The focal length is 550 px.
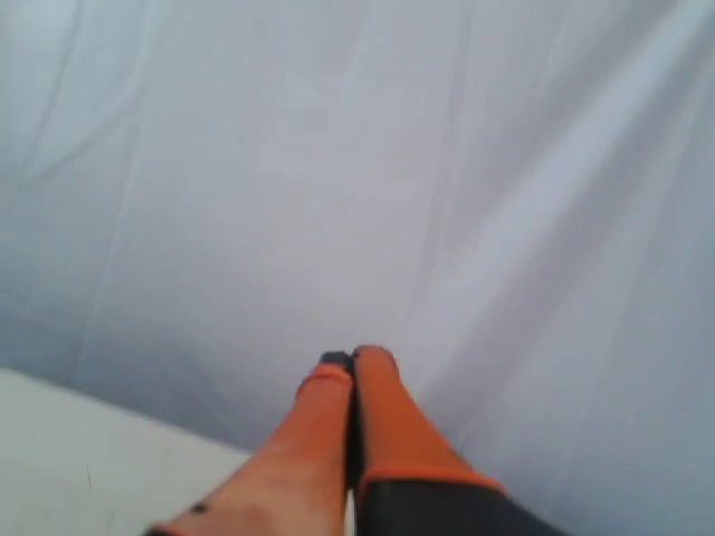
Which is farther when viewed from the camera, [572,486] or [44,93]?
[572,486]

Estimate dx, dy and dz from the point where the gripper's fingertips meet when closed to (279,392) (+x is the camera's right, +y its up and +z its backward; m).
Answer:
(-0.120, -0.202, -0.750)

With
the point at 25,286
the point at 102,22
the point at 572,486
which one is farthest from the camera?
the point at 572,486

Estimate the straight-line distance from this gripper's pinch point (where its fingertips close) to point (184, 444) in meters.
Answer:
0.693

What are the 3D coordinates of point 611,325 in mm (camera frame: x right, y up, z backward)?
(400, -127, -869)

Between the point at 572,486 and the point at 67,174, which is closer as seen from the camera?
the point at 67,174

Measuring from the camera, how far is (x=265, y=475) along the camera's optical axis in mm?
71

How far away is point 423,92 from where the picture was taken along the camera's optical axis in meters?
0.790

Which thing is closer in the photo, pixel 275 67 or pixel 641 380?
pixel 275 67

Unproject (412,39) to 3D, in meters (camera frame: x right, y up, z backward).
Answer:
(0.079, 0.286, -0.773)

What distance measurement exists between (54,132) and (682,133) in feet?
2.977

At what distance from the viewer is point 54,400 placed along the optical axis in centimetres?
71.1

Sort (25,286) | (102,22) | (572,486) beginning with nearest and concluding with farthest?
1. (102,22)
2. (25,286)
3. (572,486)

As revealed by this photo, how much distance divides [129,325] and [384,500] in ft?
2.828

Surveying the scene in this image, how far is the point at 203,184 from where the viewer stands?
31.91 inches

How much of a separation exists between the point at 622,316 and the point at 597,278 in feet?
0.253

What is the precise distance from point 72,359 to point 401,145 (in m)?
0.598

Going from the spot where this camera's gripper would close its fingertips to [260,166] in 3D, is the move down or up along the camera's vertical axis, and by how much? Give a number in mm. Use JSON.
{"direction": "up", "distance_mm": 145}

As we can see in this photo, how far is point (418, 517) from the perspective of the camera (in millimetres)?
61

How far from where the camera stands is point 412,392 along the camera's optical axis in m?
0.879

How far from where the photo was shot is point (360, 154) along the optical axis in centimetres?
80.7

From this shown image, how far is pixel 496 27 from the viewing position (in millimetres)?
771

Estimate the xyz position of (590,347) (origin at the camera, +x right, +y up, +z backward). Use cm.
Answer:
(37.0, -16.4, -87.5)

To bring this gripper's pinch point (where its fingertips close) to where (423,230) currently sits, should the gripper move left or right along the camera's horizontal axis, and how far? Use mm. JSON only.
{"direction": "right", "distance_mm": 104}

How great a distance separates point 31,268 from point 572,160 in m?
0.819

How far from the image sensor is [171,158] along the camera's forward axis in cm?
80.2

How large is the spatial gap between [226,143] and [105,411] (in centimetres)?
39.9
